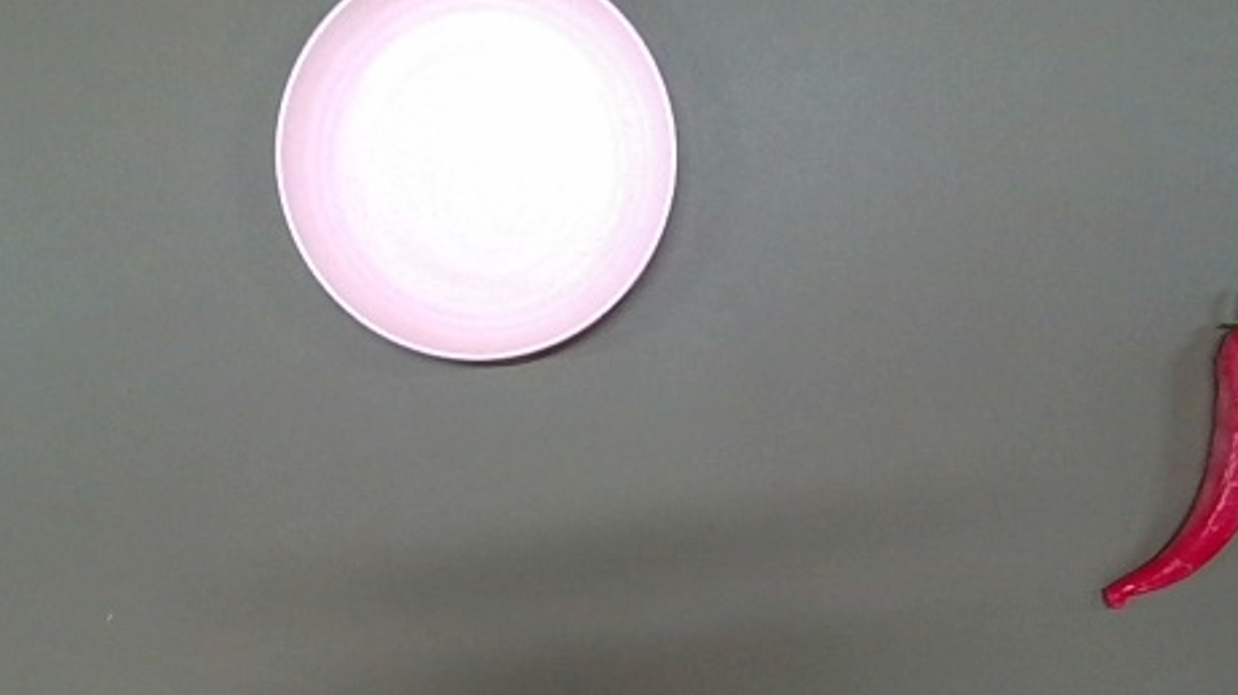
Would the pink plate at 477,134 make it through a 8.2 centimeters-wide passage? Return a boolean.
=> false
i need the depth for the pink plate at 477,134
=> 20.5 inches
